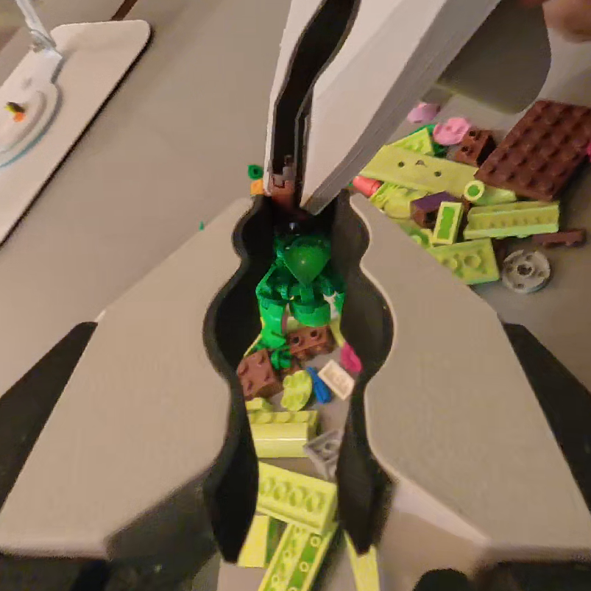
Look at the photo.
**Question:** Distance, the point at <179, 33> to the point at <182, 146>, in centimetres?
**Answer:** About 12.3 cm

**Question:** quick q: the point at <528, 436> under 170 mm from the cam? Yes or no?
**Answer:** Yes

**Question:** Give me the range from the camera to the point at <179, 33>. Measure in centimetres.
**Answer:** About 41.9 cm

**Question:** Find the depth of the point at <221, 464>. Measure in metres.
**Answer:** About 0.074 m

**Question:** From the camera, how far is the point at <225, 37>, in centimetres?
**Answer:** About 38.7 cm

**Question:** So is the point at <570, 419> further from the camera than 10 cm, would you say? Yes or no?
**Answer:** No

